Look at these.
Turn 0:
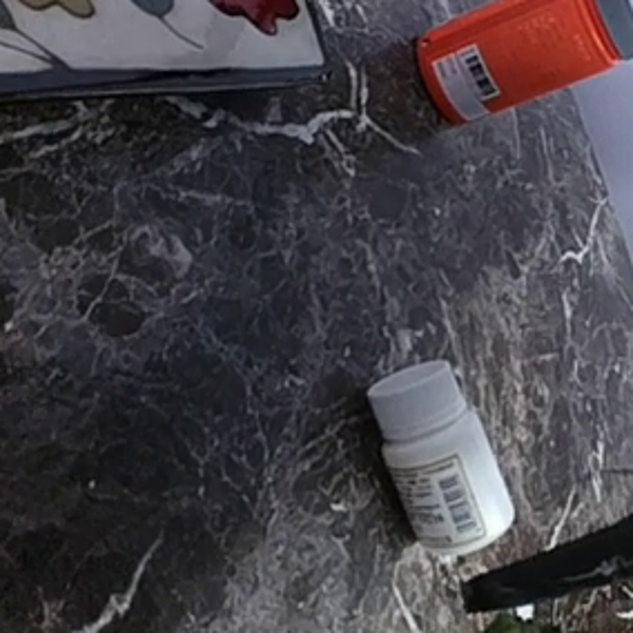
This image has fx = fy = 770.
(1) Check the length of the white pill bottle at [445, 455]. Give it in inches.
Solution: 2.5
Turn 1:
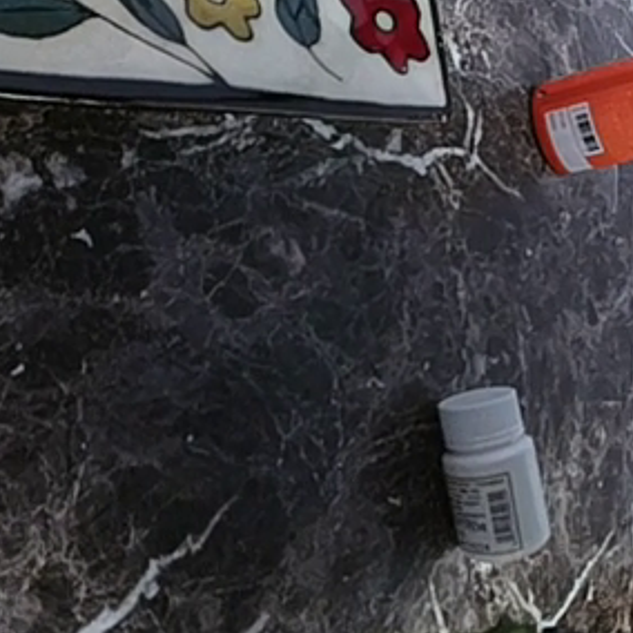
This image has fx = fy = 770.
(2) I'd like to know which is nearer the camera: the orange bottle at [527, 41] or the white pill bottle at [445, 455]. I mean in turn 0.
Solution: white pill bottle
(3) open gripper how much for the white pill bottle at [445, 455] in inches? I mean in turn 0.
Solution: 1.2
